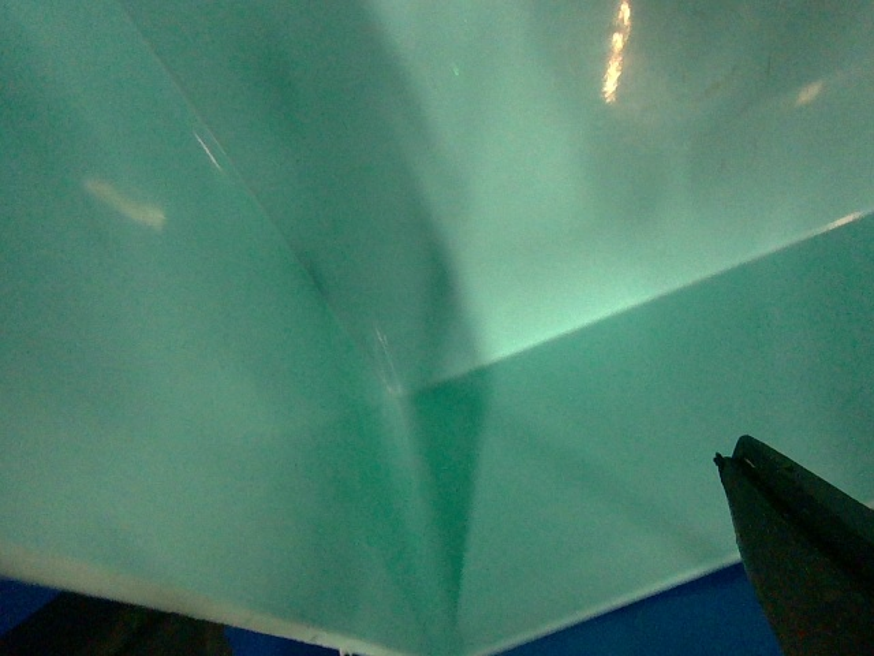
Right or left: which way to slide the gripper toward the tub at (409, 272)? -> It's left for the tub at (409, 272).
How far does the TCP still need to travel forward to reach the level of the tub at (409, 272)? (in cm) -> 10.6 cm forward.
